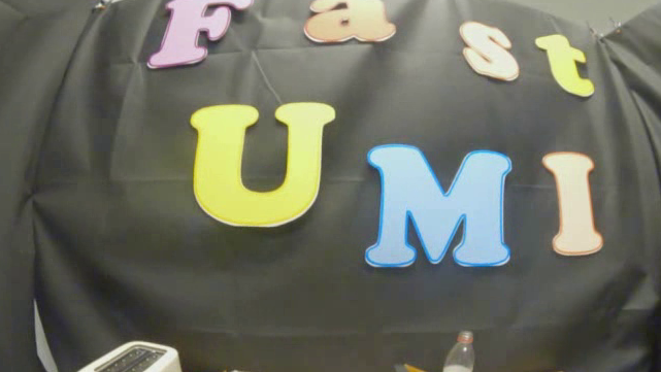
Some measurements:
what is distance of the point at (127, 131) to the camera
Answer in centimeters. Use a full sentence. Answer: The distance from the camera to the point at (127, 131) is 75.7cm.
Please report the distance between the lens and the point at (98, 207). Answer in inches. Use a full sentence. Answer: The distance between the lens and the point at (98, 207) is 27.8in.
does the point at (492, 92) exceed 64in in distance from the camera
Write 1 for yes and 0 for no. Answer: 0
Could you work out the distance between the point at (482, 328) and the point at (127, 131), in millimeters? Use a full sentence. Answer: Taking depth into account, the point at (482, 328) and the point at (127, 131) are 1085mm apart.
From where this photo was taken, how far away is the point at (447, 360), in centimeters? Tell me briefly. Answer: The depth of the point at (447, 360) is 58.2cm.
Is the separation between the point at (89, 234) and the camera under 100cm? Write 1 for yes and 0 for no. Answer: 1
